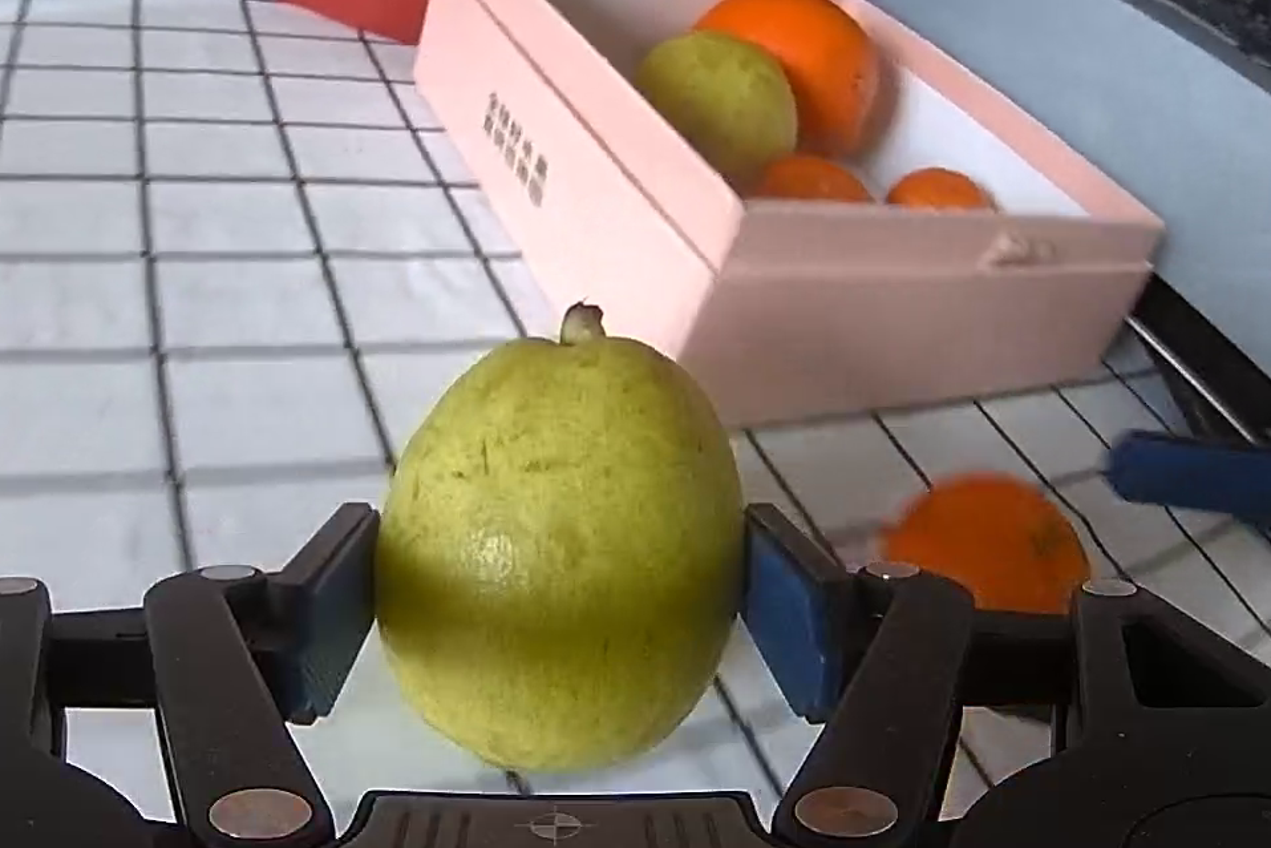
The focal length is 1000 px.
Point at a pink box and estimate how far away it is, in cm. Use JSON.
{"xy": [796, 310], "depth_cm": 23.6}
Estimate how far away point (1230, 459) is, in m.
0.196
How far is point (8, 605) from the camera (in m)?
0.081
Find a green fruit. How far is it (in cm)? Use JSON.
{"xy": [559, 532], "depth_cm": 11.5}
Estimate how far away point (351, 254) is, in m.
0.271
